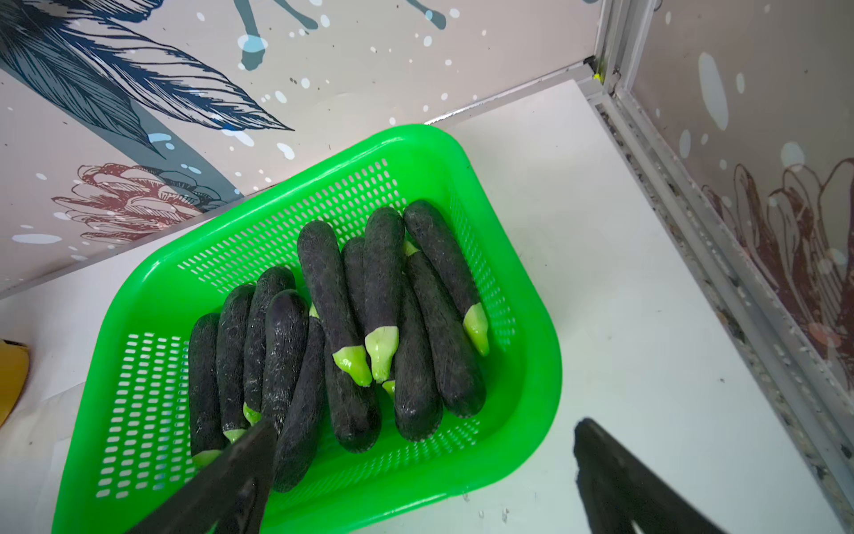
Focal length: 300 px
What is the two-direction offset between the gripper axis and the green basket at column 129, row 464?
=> To line the gripper up with the green basket at column 129, row 464 in its own frame, it should move 253 millimeters to the left and 168 millimeters down.
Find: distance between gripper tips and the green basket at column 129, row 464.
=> The distance from the fingertips to the green basket is 317 millimeters.
